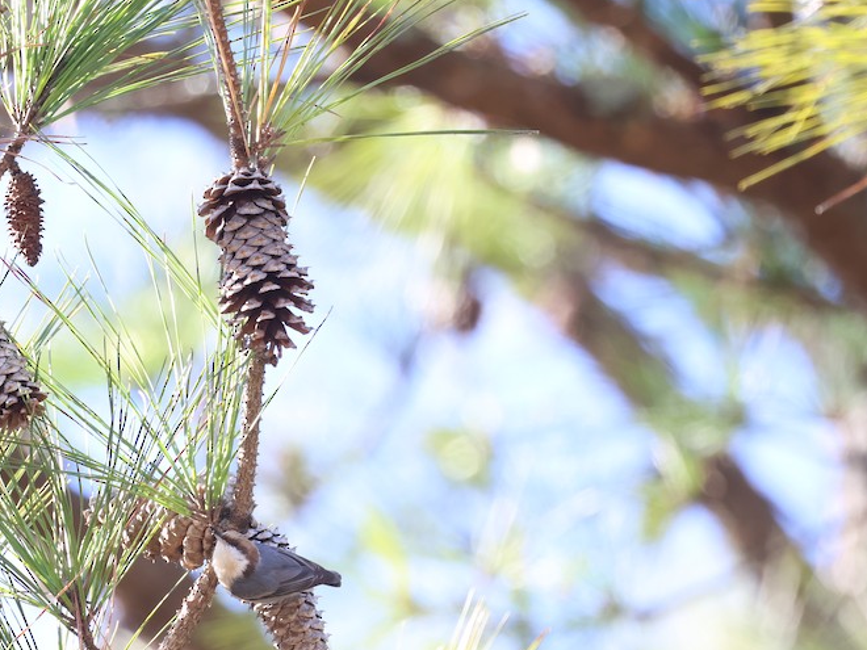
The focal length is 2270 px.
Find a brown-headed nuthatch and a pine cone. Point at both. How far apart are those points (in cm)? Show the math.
Brown-headed nuthatch: at (264, 569), depth ≈ 119.4 cm
Pine cone: at (256, 260), depth ≈ 121.1 cm
Difference in the image plane ≈ 16.4 cm
Depth difference = 121.1 - 119.4 = 1.7 cm
Straight-line distance = √(difference in the image plane² + depth difference²) = √(16.4² + 1.7²) = 16.5 cm
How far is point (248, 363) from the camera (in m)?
1.239
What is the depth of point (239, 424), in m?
1.255
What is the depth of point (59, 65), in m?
1.333
